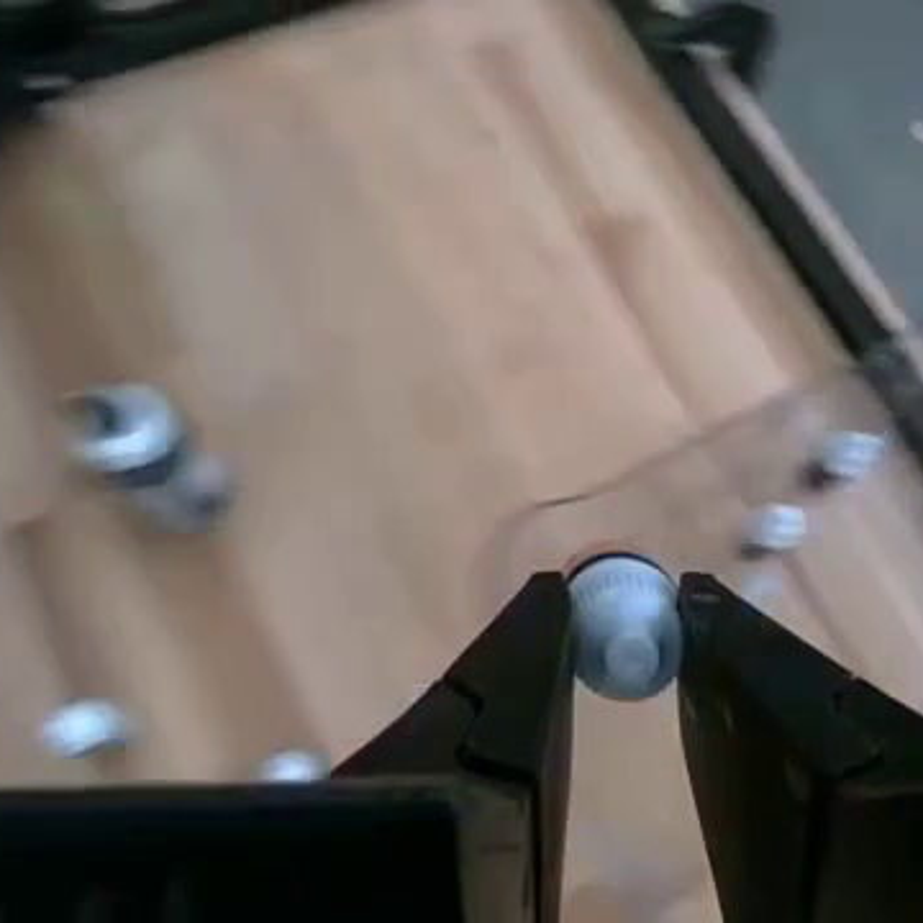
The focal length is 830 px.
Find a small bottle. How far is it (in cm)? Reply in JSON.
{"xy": [134, 447], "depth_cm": 28.8}
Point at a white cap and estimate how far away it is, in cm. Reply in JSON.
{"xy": [88, 726], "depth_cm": 30.9}
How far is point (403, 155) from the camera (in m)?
0.449
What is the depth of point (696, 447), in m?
0.416
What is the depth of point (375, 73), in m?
0.464
